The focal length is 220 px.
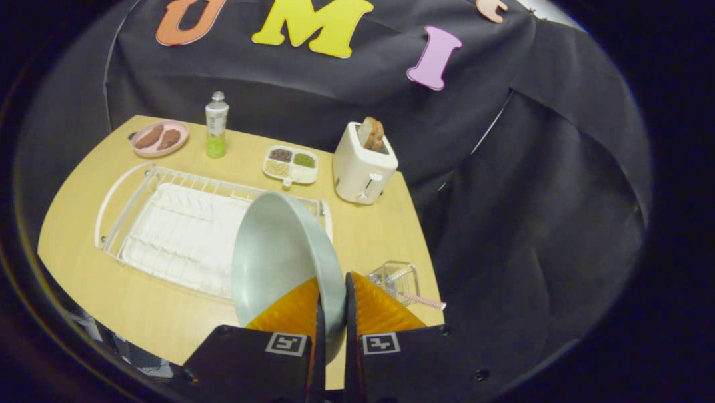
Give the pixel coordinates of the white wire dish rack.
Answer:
(171, 227)

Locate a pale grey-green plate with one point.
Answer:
(278,253)

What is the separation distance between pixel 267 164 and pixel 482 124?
0.916 meters

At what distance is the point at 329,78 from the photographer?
625mm

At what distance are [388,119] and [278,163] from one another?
464 mm

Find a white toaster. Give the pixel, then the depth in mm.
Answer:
[364,163], 514 mm

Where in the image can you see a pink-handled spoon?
[425, 301]

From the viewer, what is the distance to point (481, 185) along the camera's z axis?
808 mm

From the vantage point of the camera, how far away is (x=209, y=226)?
0.367 metres

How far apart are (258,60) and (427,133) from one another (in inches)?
29.22

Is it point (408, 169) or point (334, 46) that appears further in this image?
point (408, 169)

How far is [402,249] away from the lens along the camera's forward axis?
559mm

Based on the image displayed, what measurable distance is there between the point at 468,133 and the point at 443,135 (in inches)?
5.13

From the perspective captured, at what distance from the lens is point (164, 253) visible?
267 mm

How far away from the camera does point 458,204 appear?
0.915 m

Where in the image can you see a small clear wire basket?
(396, 279)

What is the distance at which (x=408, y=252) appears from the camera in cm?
55.8

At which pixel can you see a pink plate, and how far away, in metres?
[160,138], 0.448 metres

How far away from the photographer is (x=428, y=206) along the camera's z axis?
111.6 centimetres

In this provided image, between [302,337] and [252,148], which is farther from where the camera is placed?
[252,148]

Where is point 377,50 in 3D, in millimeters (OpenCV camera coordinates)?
(86, -593, 559)

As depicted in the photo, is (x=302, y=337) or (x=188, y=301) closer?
(x=302, y=337)

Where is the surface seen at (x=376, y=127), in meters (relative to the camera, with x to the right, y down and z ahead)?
(0.051, -0.217, 0.524)
